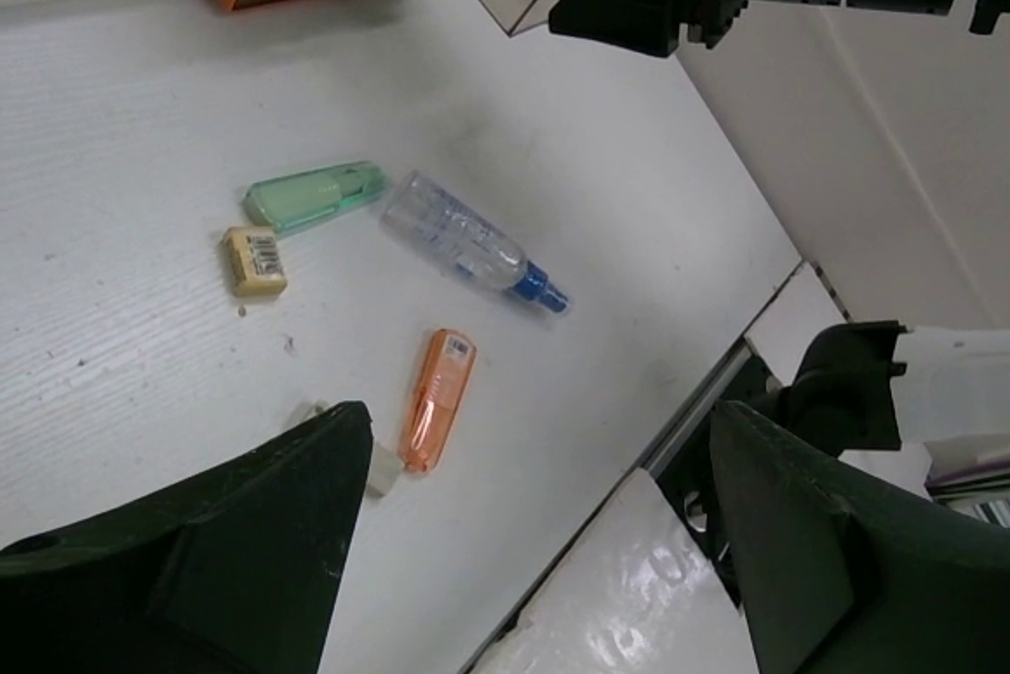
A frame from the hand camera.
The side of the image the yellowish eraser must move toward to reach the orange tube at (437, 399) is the right.
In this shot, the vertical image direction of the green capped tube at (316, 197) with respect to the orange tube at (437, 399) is up.
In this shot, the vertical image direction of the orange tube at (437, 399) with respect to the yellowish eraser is down.
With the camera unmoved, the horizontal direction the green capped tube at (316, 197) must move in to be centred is right.
